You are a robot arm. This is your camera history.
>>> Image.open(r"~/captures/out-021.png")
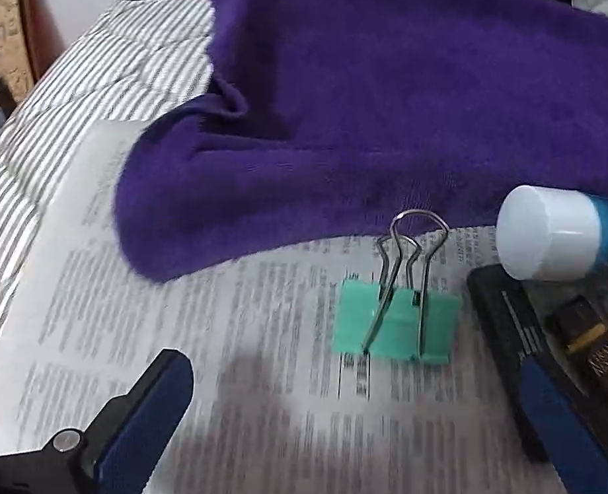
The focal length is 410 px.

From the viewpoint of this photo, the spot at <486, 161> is 14.1 centimeters away.
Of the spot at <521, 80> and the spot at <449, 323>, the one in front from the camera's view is the spot at <449, 323>.
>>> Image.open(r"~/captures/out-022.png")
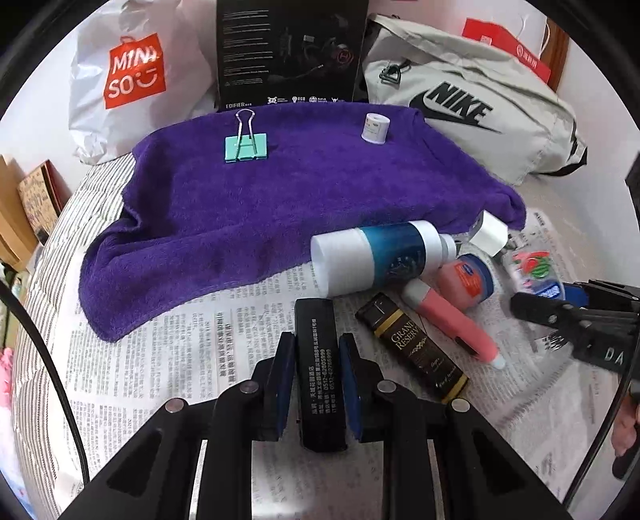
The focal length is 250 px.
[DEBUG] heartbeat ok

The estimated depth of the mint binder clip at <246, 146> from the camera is 20.8 centimeters.
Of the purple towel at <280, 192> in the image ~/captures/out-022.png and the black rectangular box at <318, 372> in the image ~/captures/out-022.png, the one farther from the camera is the purple towel.
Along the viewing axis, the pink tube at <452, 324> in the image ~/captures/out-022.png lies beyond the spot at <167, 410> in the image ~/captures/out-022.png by 6.8 centimeters.
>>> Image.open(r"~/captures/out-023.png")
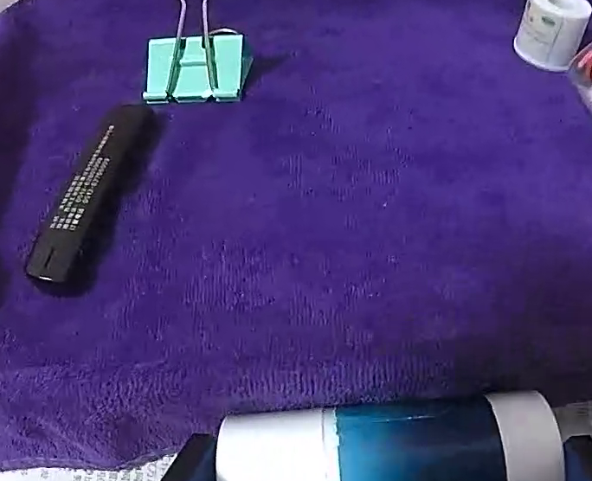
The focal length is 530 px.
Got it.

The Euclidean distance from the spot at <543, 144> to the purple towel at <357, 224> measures 8.1 centimeters.
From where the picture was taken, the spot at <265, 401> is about 11.2 centimeters away.
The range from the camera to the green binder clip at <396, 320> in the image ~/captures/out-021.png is 13.1 centimeters.
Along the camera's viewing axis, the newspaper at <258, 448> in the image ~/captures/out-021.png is 12.0 centimeters out.
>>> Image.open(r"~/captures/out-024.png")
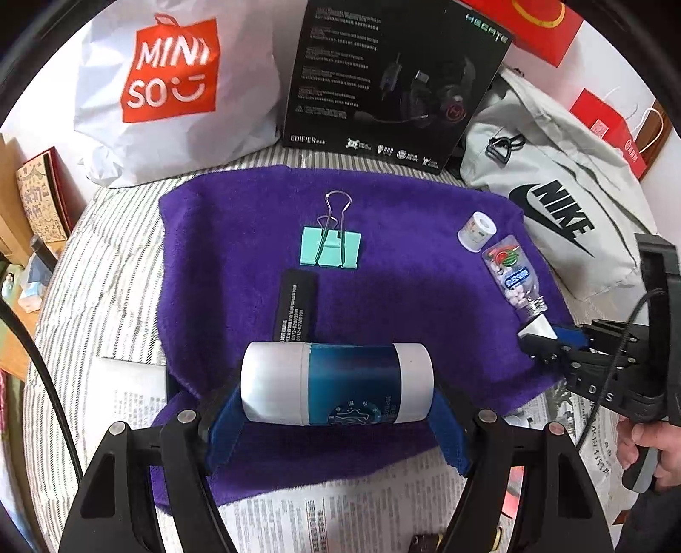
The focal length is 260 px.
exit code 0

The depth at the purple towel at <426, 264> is 21.3 centimeters.
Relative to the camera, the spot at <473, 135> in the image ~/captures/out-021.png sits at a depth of 19.2 centimeters.
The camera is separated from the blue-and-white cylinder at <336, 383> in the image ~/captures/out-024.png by 9.3 centimeters.
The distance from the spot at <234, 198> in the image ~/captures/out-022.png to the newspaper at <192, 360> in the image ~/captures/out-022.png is 12.6 centimeters.
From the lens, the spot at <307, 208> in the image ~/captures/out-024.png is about 20.5 centimeters away.
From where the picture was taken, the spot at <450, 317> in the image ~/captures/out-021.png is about 12.9 centimeters away.
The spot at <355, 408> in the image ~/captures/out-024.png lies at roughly 9.3 centimeters from the camera.
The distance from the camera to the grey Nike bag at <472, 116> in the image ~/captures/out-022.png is 23.6 centimeters.
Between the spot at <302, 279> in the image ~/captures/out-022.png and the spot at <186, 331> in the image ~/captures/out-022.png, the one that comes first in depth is the spot at <186, 331> in the image ~/captures/out-022.png.
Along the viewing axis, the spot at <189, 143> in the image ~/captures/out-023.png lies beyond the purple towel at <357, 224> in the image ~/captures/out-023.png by 2.8 centimeters.
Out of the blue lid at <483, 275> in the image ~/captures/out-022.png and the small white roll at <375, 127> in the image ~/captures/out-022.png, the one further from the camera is the small white roll.
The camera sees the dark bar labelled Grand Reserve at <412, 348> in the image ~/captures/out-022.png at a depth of 12.1 centimeters.
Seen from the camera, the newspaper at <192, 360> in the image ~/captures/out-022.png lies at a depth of 11.7 centimeters.
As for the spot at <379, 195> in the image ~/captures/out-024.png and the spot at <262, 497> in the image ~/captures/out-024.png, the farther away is the spot at <379, 195> in the image ~/captures/out-024.png.
